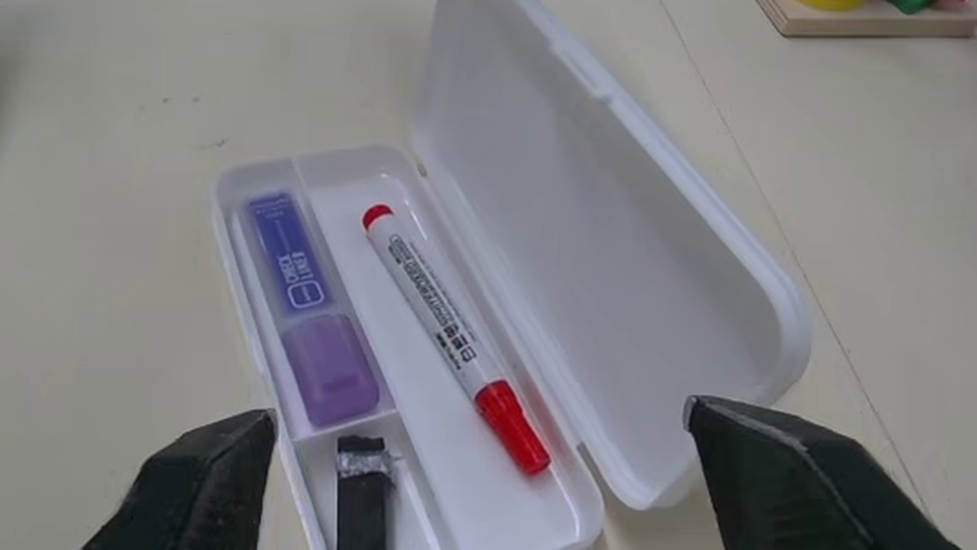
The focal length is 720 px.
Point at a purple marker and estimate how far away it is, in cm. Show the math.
Position in the image: (321, 343)
Endpoints: (275, 319), (332, 298)
Size in pixels = √((332 − 275)² + (319 − 298)²) = 61 px
Real size ≈ 2.3 cm
Depth = focal length × real size ÷ size in pixels = 720 × 2.3 ÷ 61 = 27.1 cm
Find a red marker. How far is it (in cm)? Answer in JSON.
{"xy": [480, 372], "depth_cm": 25.8}
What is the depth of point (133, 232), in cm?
30.6
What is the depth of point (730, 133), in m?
0.378
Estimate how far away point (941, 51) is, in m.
0.443
